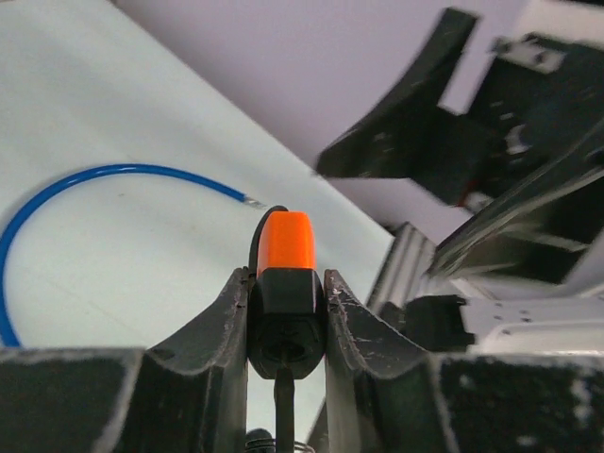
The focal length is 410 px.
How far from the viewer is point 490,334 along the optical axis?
44.5 centimetres

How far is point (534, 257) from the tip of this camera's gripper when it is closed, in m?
0.12

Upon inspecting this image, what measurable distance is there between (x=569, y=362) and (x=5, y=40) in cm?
73.0

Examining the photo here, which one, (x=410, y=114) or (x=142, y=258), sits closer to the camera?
(x=410, y=114)

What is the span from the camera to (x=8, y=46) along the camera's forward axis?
549mm

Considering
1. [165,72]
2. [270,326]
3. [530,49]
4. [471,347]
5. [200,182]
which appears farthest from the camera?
[165,72]

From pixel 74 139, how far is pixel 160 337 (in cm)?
28.5

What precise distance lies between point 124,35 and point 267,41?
0.25 meters

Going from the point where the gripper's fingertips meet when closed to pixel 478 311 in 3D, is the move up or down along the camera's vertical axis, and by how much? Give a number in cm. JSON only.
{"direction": "down", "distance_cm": 7.9}

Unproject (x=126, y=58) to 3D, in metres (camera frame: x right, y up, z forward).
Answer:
(-0.287, 0.274, 0.657)

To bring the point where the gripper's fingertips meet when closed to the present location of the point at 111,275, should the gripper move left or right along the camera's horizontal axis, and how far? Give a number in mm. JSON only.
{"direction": "left", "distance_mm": 209}

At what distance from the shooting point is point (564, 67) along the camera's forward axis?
0.19 m

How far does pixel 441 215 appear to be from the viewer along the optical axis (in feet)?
2.50

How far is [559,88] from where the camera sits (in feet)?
0.64

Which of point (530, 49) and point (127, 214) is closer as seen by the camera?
point (530, 49)

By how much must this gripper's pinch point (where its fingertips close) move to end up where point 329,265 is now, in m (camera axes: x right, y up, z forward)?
(0.046, -0.042, 0.483)

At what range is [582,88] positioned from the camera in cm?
18.4

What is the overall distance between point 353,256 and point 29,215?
17.82 inches

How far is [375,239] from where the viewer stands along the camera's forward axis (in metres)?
0.73

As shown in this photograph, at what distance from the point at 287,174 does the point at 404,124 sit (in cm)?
47.7

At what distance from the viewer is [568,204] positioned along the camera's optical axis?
0.18m

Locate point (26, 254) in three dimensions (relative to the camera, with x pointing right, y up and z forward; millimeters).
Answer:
(-286, -29, 415)

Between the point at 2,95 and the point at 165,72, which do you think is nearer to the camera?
the point at 2,95

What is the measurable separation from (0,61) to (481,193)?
2.027ft

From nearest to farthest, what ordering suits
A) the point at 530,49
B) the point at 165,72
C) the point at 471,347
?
the point at 530,49, the point at 471,347, the point at 165,72

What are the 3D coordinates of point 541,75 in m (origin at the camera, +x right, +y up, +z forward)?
(0.120, 0.076, 0.203)

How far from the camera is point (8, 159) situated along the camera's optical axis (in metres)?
0.46
